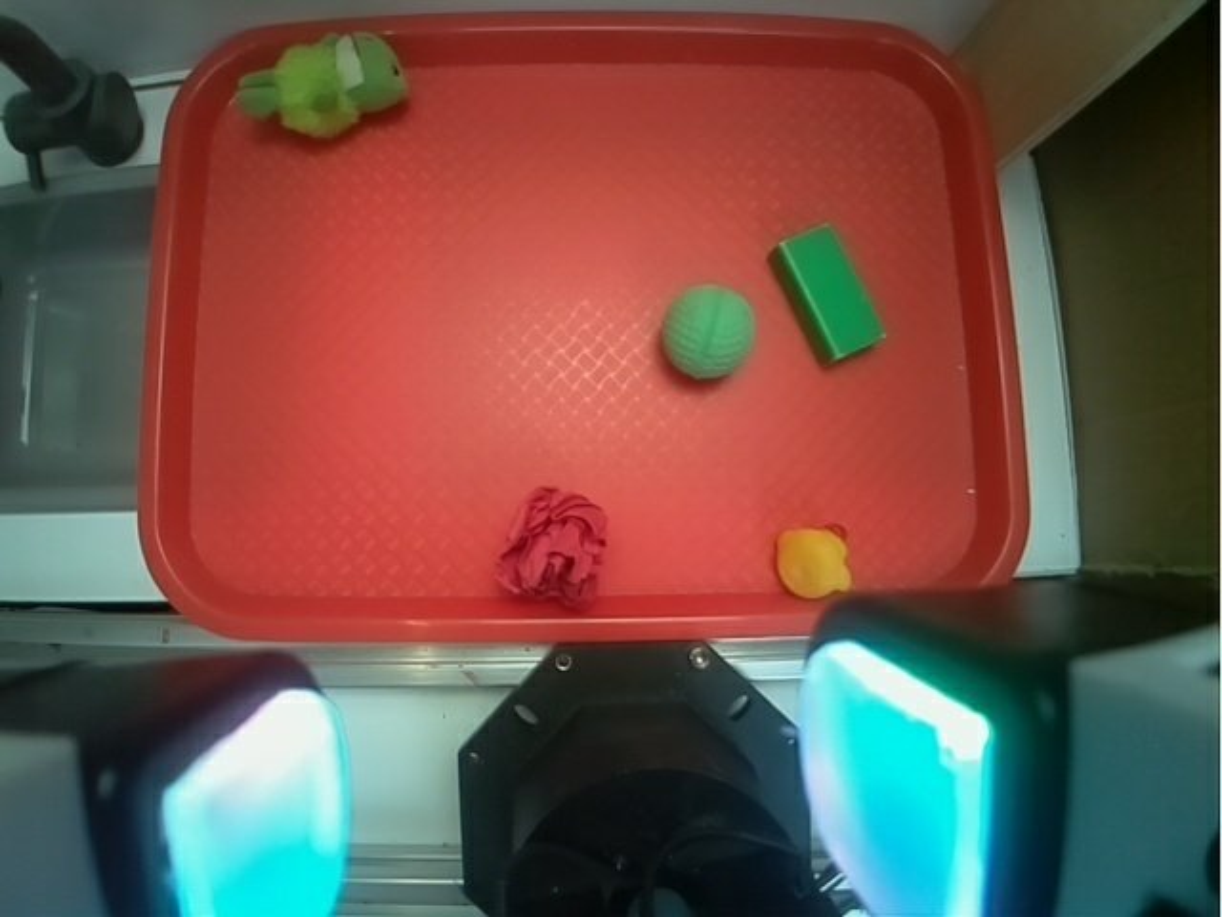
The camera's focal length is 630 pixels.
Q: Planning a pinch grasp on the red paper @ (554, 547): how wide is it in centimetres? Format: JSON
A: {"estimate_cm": 4.2}
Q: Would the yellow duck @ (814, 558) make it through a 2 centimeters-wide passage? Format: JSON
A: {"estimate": false}
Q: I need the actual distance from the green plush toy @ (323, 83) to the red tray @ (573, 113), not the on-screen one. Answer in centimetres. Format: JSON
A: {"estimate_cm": 12.4}
